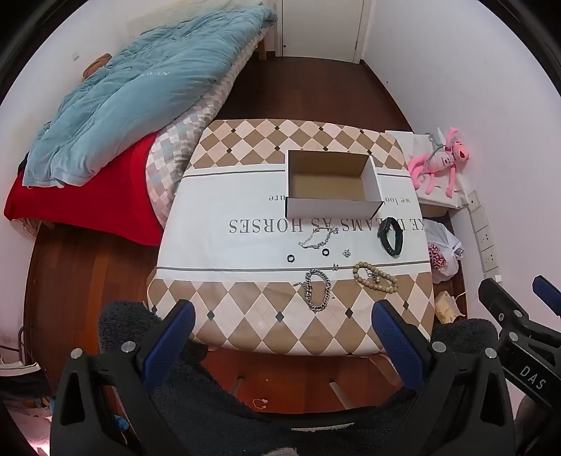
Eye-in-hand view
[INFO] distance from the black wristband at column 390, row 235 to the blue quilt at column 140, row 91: 737 mm
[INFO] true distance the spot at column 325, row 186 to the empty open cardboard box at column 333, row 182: 21 mm
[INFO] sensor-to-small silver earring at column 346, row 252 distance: 389 mm
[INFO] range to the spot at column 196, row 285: 367 mm
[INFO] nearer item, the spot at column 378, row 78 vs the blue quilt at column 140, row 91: The blue quilt at column 140, row 91
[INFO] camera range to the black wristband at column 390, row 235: 408 mm
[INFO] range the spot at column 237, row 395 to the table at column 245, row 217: 663 mm
